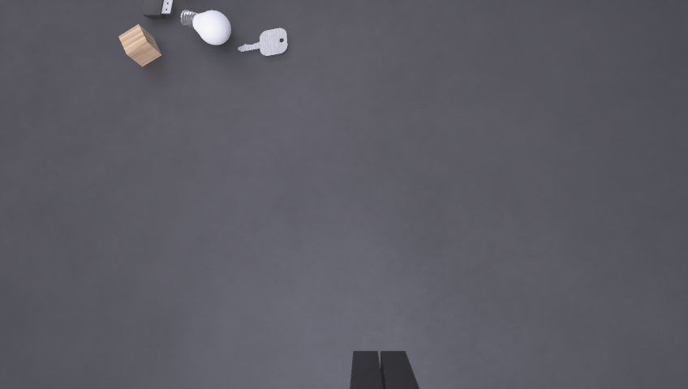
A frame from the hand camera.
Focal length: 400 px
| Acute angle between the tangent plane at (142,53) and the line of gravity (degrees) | 0 |
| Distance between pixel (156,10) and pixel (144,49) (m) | 0.045 |
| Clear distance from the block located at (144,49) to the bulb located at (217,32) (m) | 0.033 |
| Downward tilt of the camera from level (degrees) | 75 |
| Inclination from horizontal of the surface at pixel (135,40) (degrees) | 0 |
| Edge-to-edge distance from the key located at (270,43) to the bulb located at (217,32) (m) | 0.011 |
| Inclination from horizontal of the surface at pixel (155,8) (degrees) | 0 |
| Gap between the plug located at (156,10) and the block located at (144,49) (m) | 0.018 |
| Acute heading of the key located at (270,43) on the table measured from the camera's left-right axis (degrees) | 5 |
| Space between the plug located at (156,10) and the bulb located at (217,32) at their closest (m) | 0.024 |
